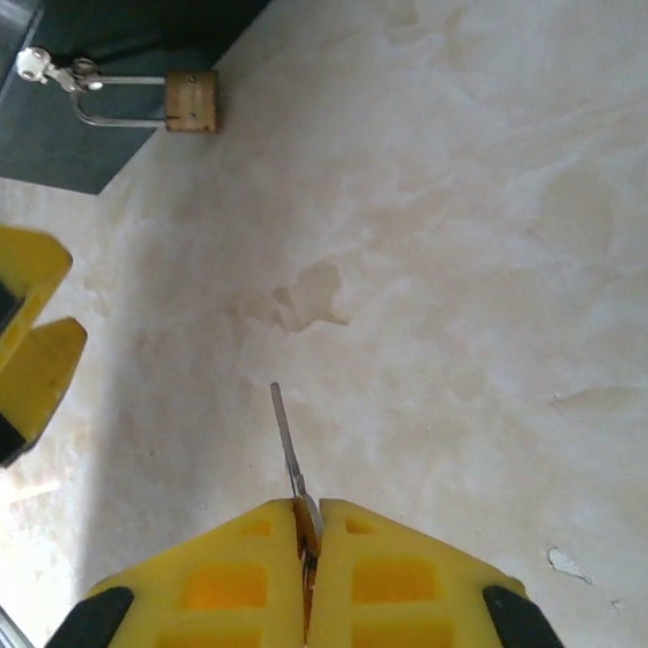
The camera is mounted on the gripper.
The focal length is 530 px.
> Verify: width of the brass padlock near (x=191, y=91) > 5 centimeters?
No.
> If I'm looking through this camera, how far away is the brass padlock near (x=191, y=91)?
Roughly 25.8 centimeters.
